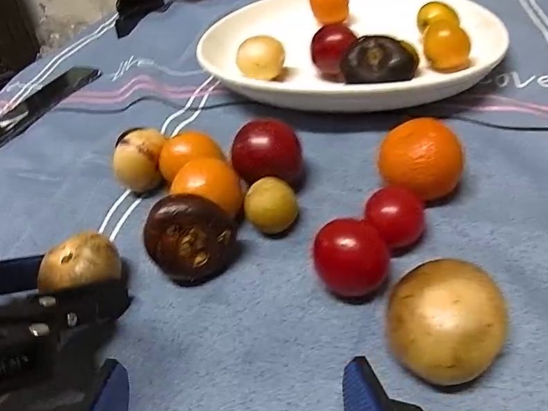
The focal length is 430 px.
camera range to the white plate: 35.5 cm
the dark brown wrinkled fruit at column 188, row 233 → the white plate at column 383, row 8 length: 33.7 cm
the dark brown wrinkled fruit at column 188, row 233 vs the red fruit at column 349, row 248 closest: the red fruit
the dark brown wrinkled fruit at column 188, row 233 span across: 4.3 cm
